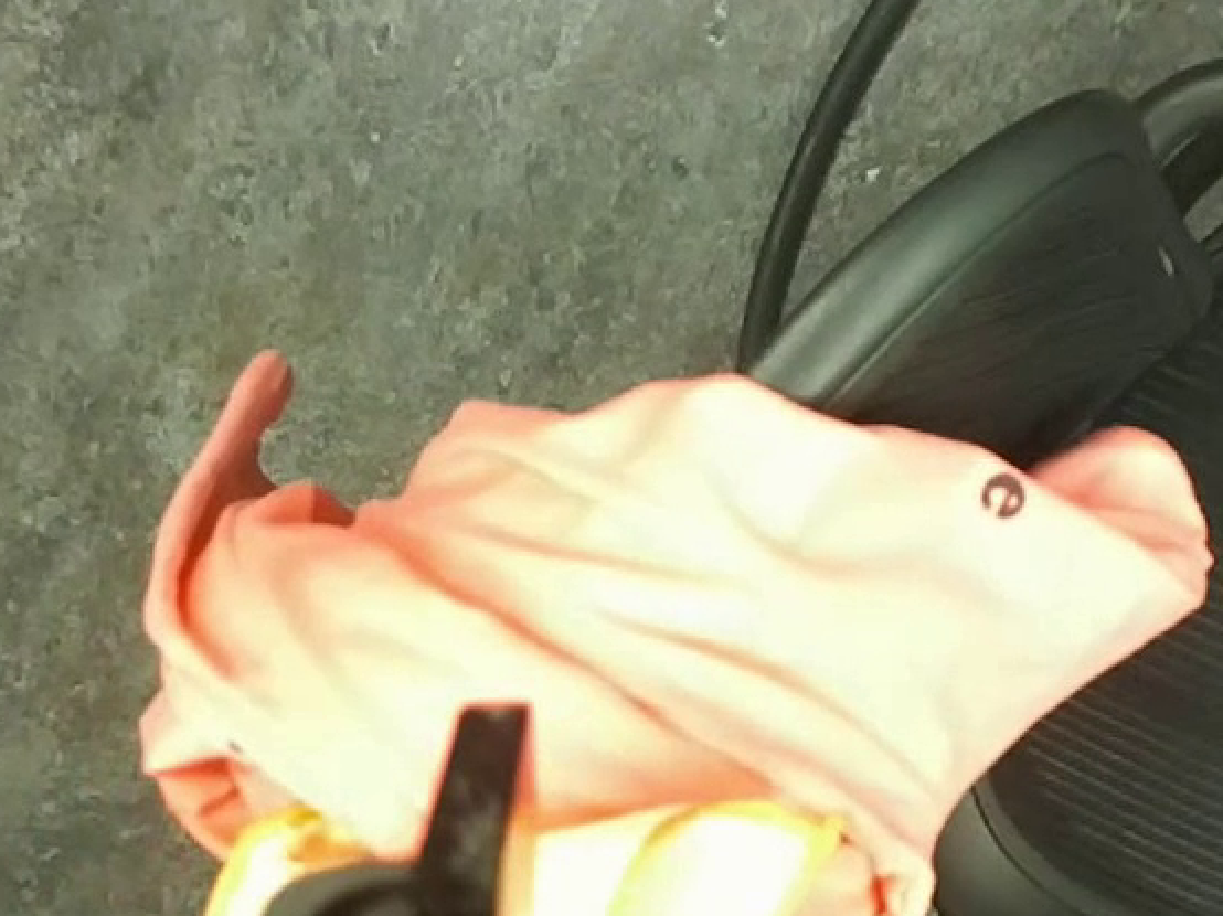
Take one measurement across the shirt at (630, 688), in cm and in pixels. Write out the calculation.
Real size: about 22.6 cm
Edges: (144, 621), (1014, 741)
Size in pixels = sqrt((1014 - 144)^2 + (741 - 621)^2) = 878 px
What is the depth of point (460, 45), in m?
1.308
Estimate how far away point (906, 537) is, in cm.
39.2
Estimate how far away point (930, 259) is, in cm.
36.1
